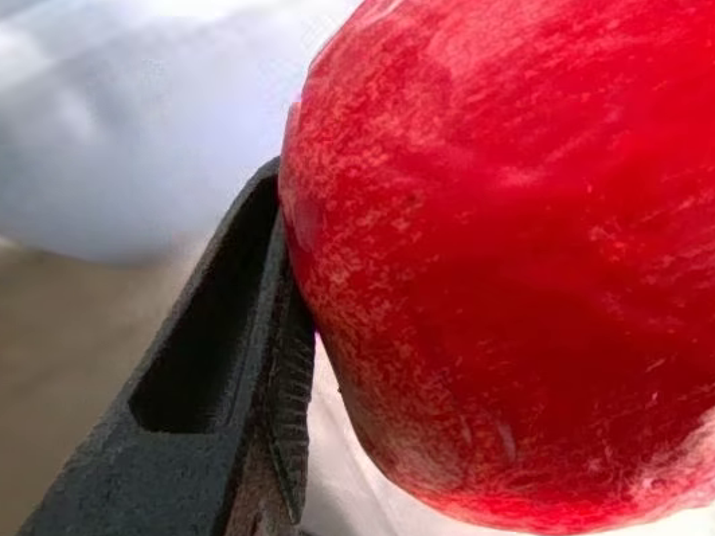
Guess how far the spot at pixel x=128, y=320 is from the lens. (Unit: cm) No need to be exact. Just the number.
Answer:
124
Any idea how far the spot at pixel x=51, y=352 is from the spot at pixel x=128, y=320, in cm? No need to be exact. Just the number.
Answer:
11
I want to know how far the spot at pixel x=312, y=16 is from the camera. (Unit: cm) No need to be exact. Just the number.
Answer:
74
distance from camera to the spot at pixel x=51, y=352, in cm? No need to be exact. Just the number.
Answer:
126
Need depth of the spot at pixel x=102, y=323 from the camera. (Unit: cm) No need to be exact. Just the number.
Answer:
125
